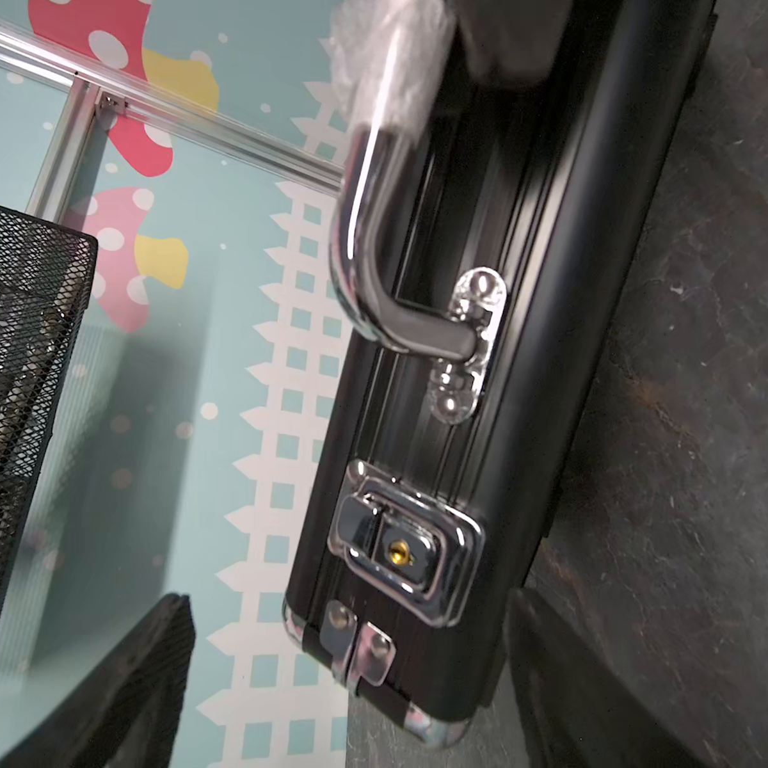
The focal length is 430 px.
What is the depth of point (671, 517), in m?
0.22
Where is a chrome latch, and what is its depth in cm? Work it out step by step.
Position in the image: (402, 539)
Endpoints: (334, 511), (471, 582)
Span in pixels = sqrt((471 - 334)**2 + (582 - 511)**2) = 154 px
Real span ~ 4.0 cm
Distance from the camera = focal length * real span / span in pixels = 430 * 4.0 / 154 = 11.2 cm
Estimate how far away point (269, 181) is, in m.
0.69
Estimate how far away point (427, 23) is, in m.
0.07
